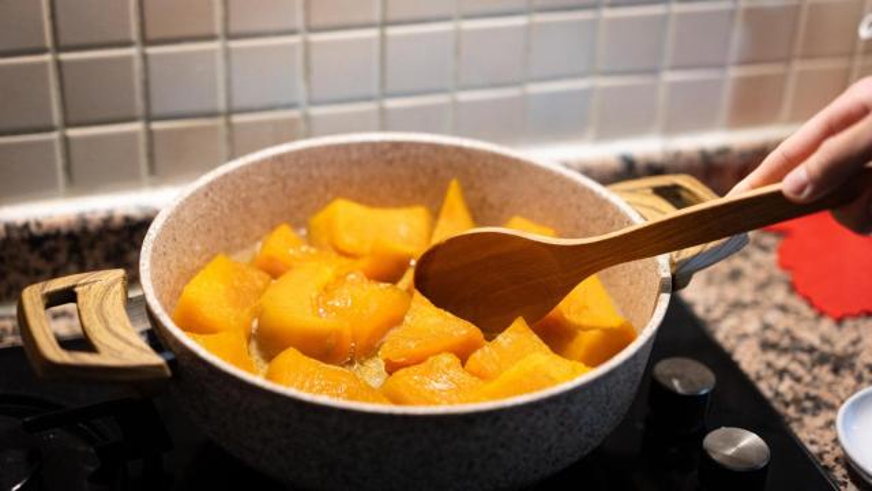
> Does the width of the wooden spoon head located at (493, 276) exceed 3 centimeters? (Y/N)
Y.
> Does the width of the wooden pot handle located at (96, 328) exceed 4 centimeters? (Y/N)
Y.
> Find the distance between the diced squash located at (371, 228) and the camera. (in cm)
Approx. 84.3 centimeters.
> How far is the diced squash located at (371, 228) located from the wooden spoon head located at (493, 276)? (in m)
Approx. 0.094 meters.
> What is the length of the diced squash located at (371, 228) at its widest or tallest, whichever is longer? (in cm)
Approx. 6.6 centimeters.
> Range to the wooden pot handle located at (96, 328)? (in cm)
Approx. 68.9 centimeters.
